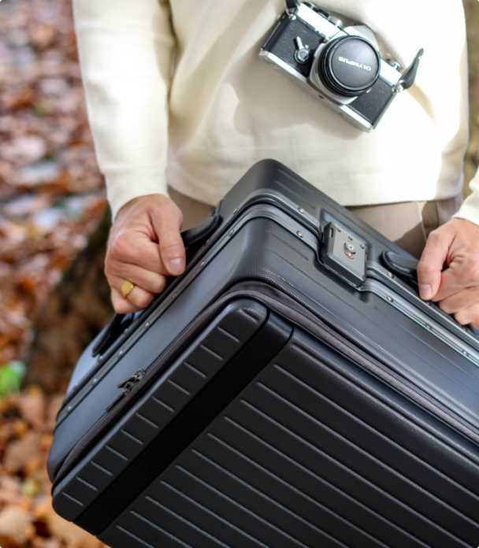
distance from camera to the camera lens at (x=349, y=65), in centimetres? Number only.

66.7

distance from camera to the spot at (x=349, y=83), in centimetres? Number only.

67.1

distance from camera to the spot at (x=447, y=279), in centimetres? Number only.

67.2

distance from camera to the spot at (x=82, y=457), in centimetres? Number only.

63.5

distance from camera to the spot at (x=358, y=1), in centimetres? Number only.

67.9

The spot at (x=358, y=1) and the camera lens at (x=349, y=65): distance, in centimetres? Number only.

6.3

